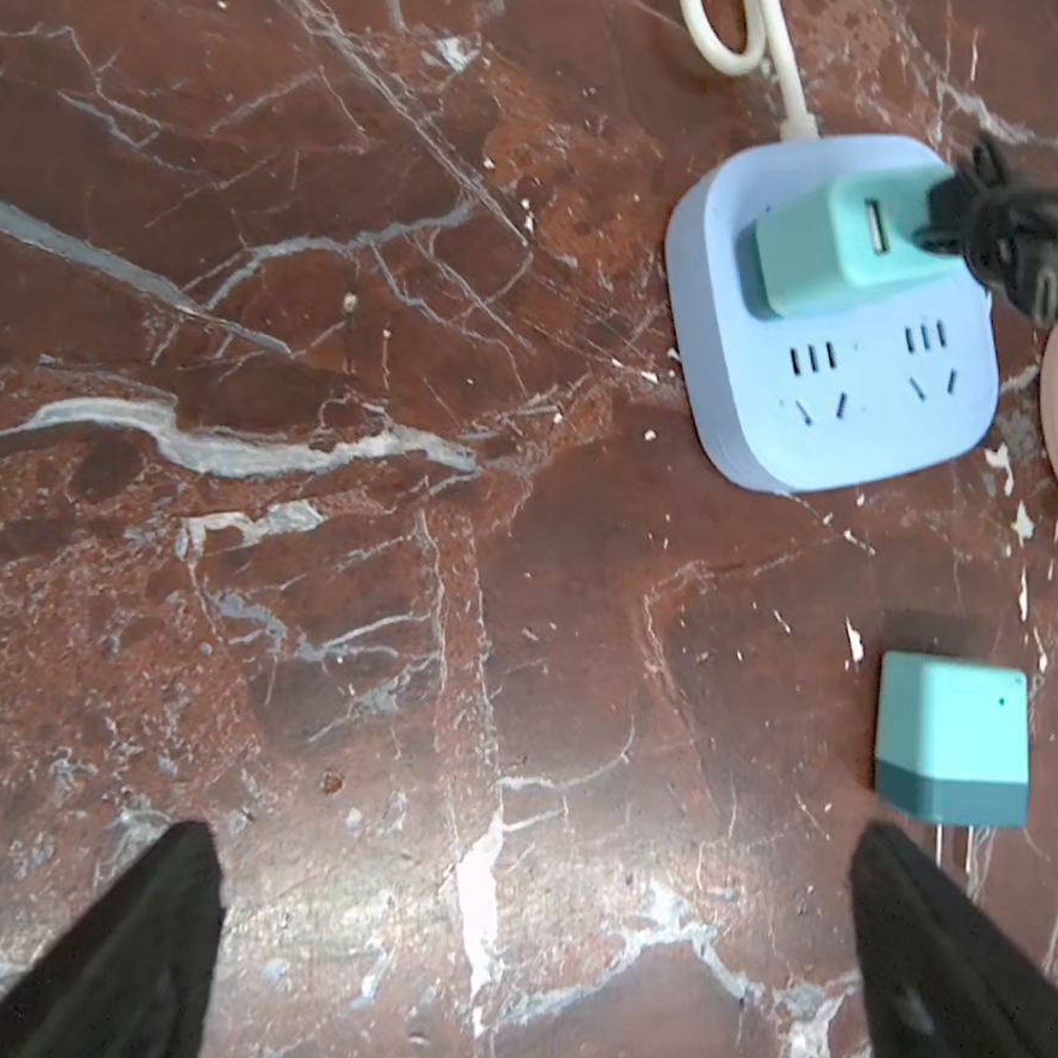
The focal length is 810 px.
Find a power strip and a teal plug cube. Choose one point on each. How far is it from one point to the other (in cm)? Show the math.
Power strip: pixel (830, 401), depth: about 23.9 cm
Teal plug cube: pixel (951, 712), depth: about 24.8 cm
Gap in the image plane: about 9.7 cm
Depth gap = 24.8 - 23.9 = 0.9 cm
Distance = sqrt(gap in the image plane^2 + depth gap^2) = sqrt(9.7^2 + 0.9^2) = 9.7 cm
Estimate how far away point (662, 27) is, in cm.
26.8
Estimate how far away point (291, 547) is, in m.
0.219
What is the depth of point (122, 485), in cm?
20.8
